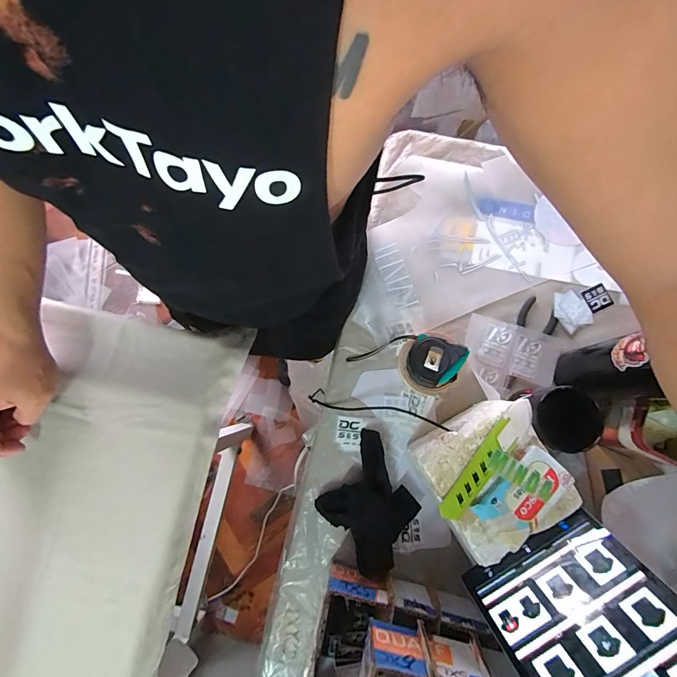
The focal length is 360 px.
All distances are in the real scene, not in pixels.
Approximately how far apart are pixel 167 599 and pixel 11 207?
0.443 meters

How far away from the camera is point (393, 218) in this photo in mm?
584

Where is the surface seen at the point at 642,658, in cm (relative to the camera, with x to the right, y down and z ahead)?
(26.2, 27.7, 31.0)

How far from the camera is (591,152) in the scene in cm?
16.0

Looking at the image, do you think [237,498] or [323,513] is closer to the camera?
[323,513]

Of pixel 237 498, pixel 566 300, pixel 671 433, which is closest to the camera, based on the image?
pixel 671 433

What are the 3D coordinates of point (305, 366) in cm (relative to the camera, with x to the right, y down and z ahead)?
(-8.3, 7.0, 91.2)

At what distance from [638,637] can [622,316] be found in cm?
41.3

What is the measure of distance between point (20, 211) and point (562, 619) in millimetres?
672

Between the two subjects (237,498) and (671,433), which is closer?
(671,433)

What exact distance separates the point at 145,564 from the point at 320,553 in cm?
22.4

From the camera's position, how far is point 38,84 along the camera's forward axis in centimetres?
16.1

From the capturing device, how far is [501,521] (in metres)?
0.395

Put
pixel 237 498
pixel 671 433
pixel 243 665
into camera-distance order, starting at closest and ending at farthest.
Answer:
pixel 671 433, pixel 243 665, pixel 237 498

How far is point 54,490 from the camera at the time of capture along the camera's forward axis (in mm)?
397

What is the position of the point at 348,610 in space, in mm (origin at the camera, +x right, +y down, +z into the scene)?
(13, 360, 475)

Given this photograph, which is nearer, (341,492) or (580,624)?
(580,624)

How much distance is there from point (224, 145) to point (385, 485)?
1.491 feet

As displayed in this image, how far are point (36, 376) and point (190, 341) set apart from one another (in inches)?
5.97

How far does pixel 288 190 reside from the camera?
0.653 ft

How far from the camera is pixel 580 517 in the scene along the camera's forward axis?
1.336 ft

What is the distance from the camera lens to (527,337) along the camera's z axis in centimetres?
54.1

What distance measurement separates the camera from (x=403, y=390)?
1.773ft
